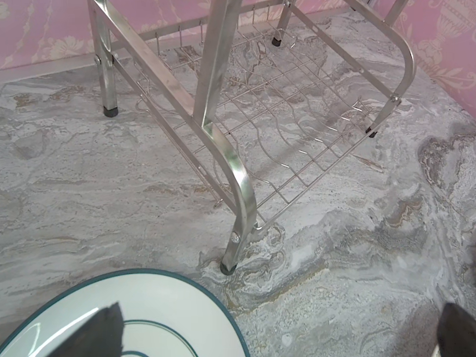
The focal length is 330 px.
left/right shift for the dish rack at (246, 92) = 4.6 centimeters to the left.
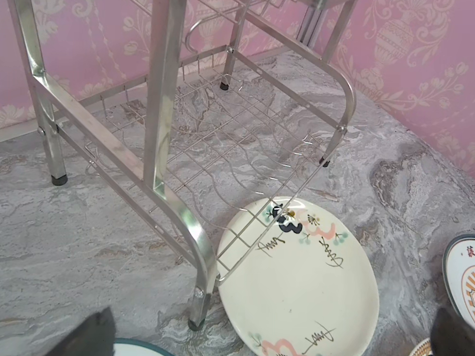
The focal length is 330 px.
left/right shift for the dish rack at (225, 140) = 6.9 centimeters to the left.
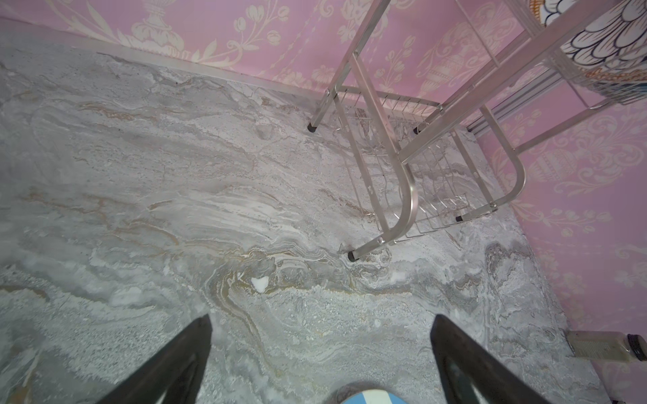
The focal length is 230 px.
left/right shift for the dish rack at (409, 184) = 9.8 centimeters to the right.
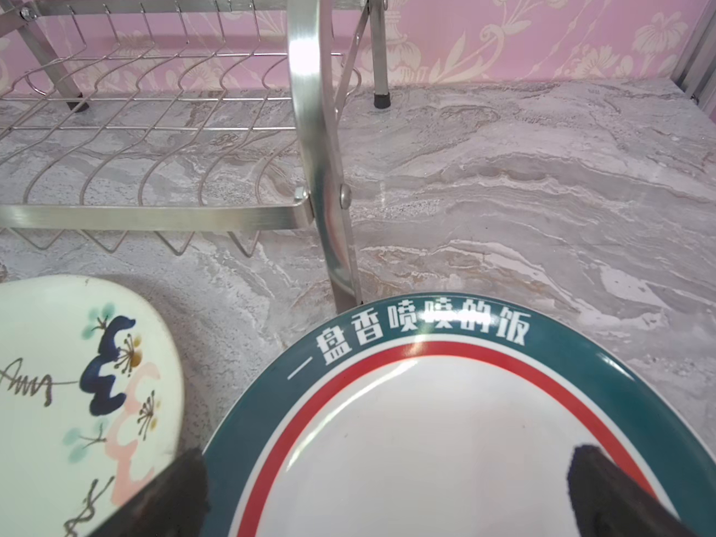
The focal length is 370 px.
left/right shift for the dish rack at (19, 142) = 33.7 centimeters to the left.
